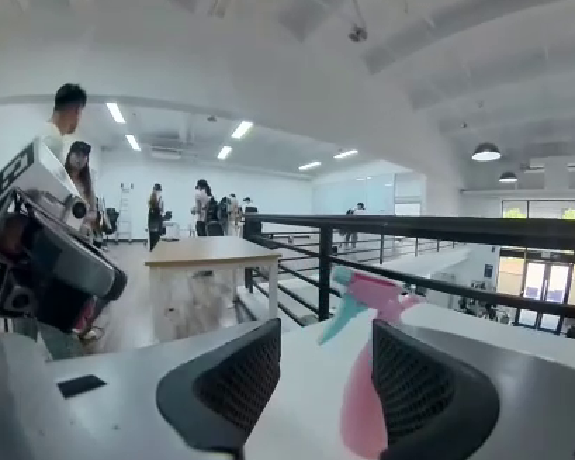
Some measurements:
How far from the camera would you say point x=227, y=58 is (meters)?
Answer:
approximately 2.225 meters
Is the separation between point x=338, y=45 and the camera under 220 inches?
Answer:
yes
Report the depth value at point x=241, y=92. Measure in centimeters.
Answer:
approximately 240.3 centimeters
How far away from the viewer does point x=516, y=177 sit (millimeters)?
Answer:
approximately 3604 millimeters
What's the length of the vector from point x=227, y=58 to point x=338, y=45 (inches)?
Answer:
approximately 69.7 inches
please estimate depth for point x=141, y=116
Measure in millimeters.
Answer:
approximately 4937 millimeters
